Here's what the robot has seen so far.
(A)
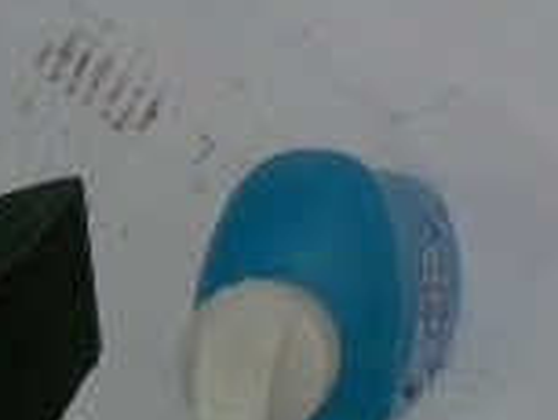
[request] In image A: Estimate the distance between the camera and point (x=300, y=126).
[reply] around 36.5 cm
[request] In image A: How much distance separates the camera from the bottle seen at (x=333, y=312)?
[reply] around 18.5 cm
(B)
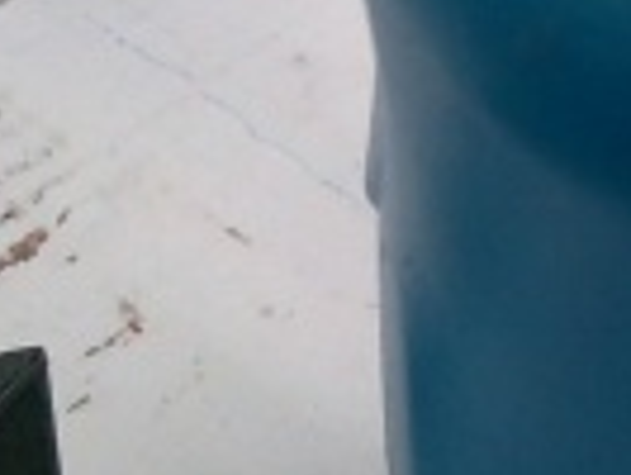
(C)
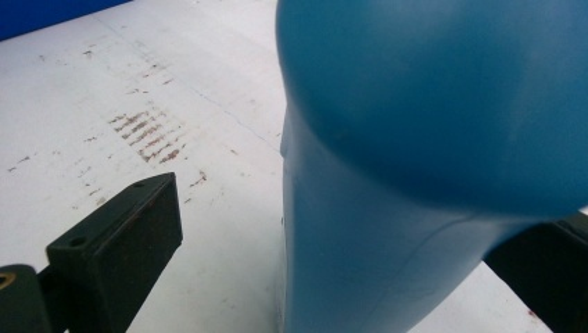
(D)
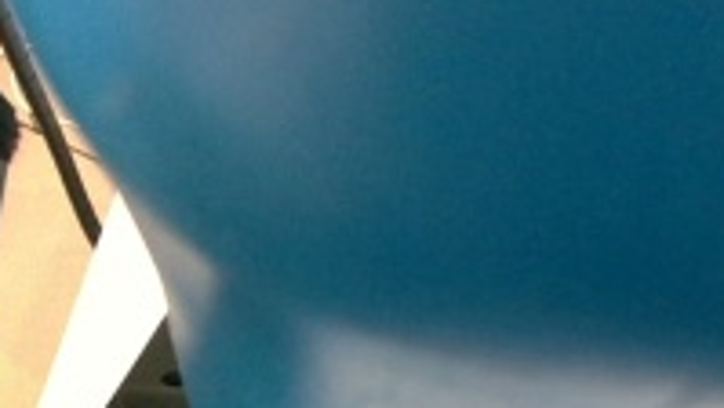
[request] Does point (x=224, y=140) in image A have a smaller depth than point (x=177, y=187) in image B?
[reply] no
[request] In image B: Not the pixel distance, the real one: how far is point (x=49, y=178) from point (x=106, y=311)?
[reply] around 4.4 cm
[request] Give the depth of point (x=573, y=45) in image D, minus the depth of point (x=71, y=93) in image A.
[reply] -36.6 cm
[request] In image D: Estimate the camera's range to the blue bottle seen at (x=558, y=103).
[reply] around 3.7 cm
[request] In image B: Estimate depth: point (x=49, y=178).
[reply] around 25.3 cm
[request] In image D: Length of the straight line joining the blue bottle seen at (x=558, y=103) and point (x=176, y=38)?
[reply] around 1.9 cm
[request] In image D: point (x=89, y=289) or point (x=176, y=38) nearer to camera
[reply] point (x=176, y=38)
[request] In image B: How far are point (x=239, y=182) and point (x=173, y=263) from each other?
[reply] around 2.8 cm
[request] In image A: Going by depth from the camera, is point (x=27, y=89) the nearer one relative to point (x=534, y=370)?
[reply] no
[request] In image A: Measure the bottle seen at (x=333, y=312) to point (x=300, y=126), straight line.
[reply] around 19.1 cm
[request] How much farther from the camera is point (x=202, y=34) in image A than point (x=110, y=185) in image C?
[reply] 17.2 cm
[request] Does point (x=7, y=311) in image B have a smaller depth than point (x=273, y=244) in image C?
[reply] no
